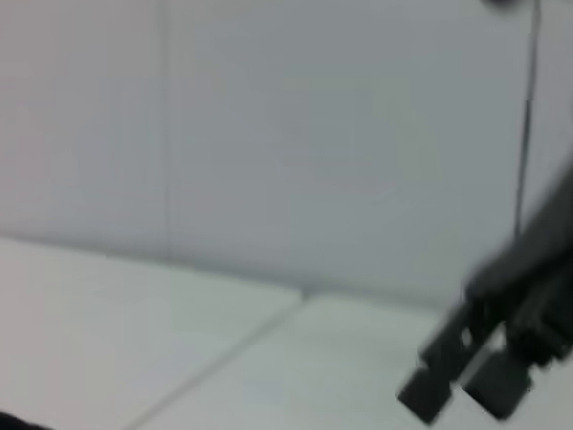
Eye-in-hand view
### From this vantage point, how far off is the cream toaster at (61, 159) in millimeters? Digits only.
No cream toaster in this image

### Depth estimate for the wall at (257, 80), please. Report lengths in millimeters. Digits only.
831

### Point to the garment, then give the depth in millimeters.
Not in frame

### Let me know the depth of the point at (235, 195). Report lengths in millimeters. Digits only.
874

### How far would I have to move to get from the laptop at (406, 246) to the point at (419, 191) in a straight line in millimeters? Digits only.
No laptop in view

